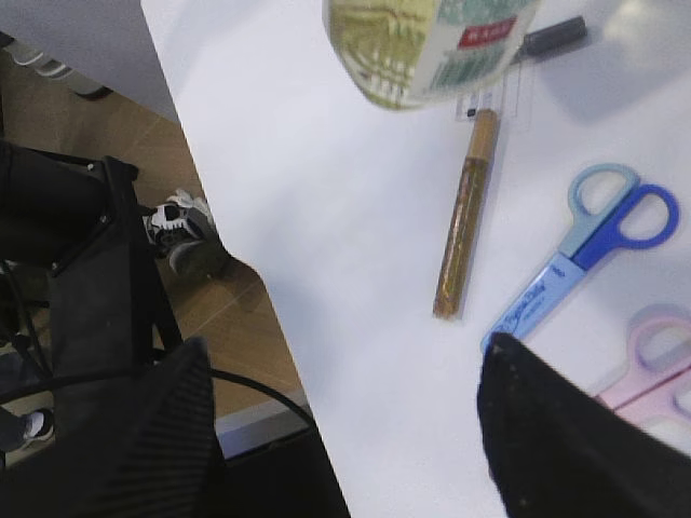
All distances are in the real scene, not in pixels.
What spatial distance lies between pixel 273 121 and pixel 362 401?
0.804ft

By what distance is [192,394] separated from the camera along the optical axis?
104mm

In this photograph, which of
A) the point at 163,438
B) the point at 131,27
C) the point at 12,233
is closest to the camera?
the point at 163,438

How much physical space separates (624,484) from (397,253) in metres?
0.28

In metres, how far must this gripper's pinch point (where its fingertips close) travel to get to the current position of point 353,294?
0.23

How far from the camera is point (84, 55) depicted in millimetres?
1401

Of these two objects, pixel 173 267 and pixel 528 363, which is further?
pixel 173 267

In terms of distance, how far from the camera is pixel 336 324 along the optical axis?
35.5 centimetres

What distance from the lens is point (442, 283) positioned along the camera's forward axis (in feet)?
1.00

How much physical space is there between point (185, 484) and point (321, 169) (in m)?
0.32

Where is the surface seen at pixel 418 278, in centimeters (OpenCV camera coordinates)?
(4.4, 2.5, 32.8)

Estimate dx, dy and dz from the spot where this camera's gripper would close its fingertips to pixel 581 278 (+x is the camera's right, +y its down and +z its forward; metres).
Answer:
(0.120, -0.005, 0.151)

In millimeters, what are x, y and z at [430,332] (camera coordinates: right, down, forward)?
(49, 56, 315)

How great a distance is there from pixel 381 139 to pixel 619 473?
32.4 centimetres

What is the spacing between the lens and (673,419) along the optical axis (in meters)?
0.24

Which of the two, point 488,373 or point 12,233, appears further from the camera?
point 12,233

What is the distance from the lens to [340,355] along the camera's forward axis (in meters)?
0.35

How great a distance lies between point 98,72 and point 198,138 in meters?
1.16

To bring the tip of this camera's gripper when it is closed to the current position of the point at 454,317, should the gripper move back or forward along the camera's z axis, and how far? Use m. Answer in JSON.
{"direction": "forward", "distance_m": 0.187}

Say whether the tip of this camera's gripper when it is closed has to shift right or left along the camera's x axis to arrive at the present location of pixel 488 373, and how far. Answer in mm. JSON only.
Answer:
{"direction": "right", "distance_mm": 31}

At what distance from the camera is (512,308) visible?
0.28m

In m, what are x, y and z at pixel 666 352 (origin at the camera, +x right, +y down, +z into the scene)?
(0.146, 0.052, 0.246)

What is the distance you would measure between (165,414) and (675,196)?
0.853 ft

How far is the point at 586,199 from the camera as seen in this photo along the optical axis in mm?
284

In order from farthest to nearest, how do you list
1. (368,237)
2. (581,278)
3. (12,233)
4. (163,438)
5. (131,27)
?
1. (131,27)
2. (12,233)
3. (368,237)
4. (581,278)
5. (163,438)

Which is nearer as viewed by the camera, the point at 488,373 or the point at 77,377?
the point at 488,373

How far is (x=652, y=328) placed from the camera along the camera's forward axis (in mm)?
251
